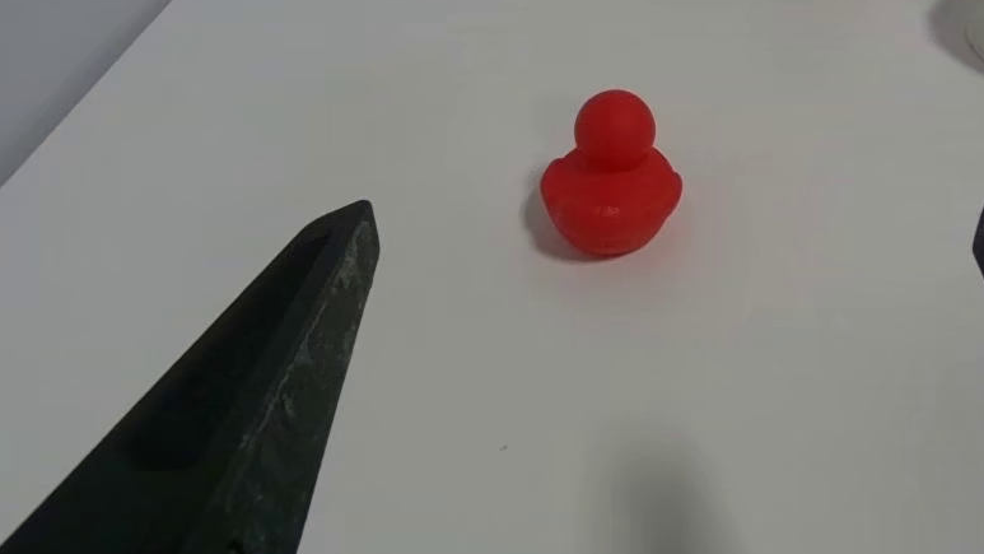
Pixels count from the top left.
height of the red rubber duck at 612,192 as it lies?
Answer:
About 1.6 inches
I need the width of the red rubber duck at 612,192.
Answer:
About 1.5 inches
